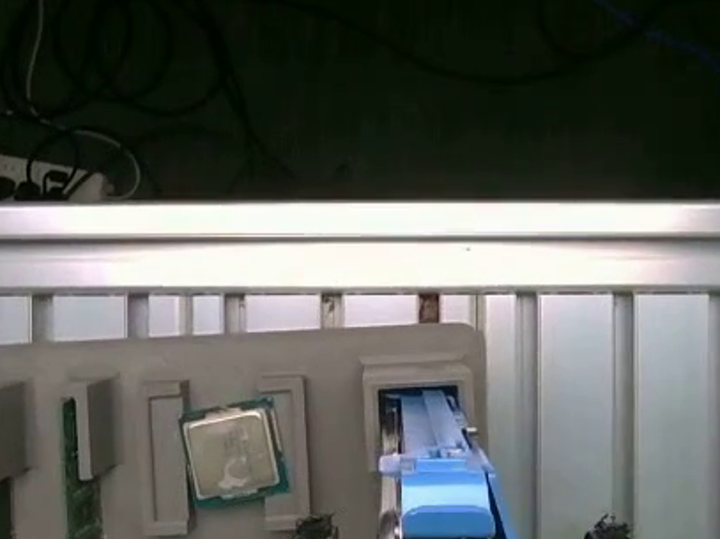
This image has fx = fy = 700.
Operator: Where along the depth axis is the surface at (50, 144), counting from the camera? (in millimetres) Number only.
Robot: 1129
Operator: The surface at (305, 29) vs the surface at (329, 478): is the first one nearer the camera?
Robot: no
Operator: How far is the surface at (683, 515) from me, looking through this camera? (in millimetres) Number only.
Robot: 278
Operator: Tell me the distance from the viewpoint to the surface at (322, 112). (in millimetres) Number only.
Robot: 1102
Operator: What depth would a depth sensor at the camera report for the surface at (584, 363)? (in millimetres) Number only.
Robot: 280
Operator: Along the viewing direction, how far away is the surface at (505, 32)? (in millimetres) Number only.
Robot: 1089
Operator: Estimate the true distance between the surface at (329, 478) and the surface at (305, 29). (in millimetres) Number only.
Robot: 947
